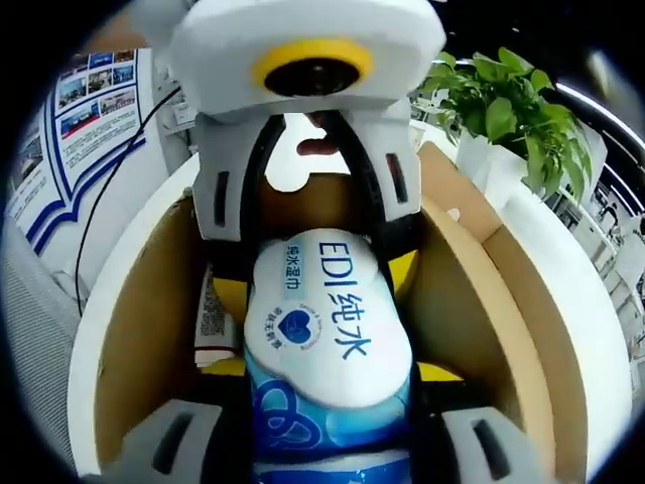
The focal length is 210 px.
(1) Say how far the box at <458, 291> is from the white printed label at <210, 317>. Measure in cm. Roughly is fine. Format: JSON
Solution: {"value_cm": 14}
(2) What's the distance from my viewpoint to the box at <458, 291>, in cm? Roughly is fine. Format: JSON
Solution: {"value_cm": 8}
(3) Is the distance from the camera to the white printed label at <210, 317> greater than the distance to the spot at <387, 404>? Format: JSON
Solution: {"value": true}
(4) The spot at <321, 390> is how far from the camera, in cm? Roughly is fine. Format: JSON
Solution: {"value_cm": 7}
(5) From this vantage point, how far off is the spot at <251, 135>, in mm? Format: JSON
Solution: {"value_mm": 73}
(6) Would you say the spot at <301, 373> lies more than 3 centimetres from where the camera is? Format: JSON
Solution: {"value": true}
